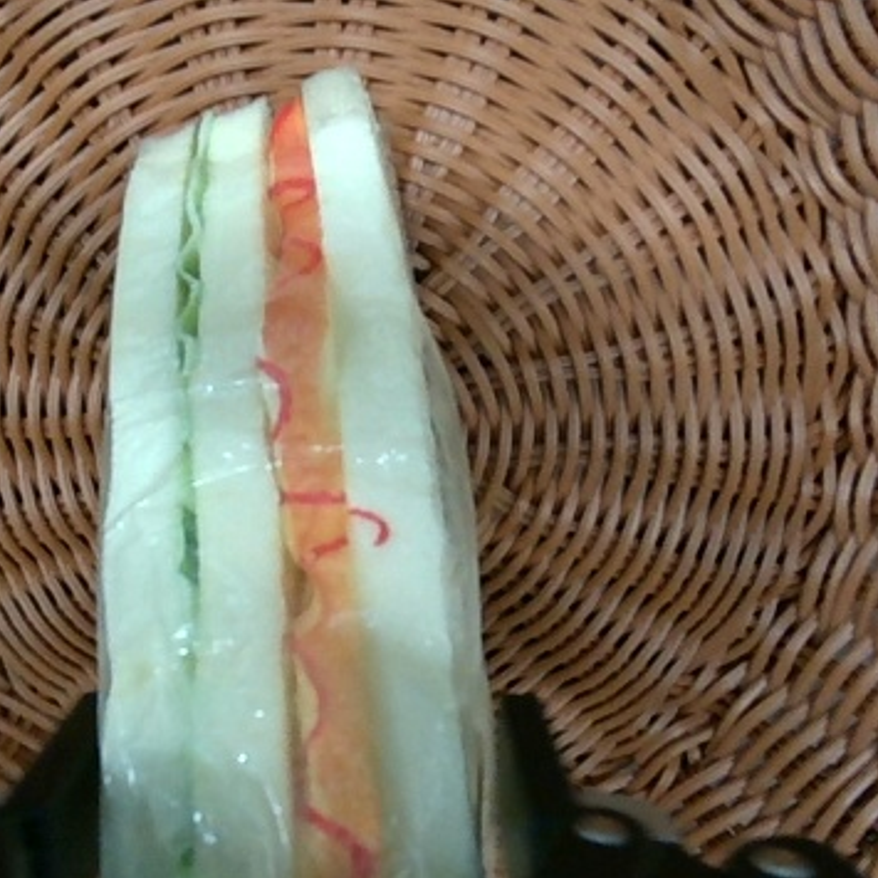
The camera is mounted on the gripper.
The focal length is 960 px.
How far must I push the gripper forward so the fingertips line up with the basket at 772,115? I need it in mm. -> Still 41mm.
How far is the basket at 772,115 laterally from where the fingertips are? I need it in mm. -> From here, 88mm to the right.
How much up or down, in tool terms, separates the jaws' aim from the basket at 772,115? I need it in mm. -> Approximately 108mm up.
